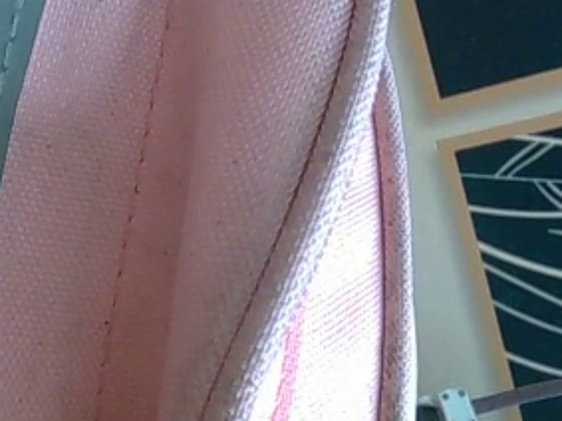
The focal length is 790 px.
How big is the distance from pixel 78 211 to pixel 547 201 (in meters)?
0.58

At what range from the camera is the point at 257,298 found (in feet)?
0.25

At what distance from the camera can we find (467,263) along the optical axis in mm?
666

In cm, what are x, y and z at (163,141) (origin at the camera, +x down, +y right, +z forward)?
(-0.8, -1.5, 9.6)

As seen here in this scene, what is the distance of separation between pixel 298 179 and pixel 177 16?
3.3cm

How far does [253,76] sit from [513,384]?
649mm

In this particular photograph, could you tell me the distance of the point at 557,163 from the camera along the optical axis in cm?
62.3

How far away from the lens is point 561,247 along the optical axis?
640 millimetres

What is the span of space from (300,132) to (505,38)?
0.56m

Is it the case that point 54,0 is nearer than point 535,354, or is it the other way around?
point 54,0

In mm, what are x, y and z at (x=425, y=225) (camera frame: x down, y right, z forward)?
(13, 115, 667)

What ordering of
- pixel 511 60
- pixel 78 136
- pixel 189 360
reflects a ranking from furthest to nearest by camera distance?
pixel 511 60 → pixel 78 136 → pixel 189 360

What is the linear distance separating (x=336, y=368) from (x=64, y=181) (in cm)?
4.4

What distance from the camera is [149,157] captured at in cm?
9.7

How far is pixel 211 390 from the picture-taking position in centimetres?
7.3

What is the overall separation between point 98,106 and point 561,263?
596 millimetres

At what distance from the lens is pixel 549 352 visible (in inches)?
26.33

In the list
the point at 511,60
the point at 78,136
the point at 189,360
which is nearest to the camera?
the point at 189,360

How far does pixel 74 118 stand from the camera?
0.10 metres

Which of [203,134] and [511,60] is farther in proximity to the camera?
[511,60]

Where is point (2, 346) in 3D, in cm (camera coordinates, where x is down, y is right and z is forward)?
(1.6, -3.3, 9.0)

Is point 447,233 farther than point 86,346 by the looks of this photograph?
Yes

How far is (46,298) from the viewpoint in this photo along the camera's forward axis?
0.09 metres
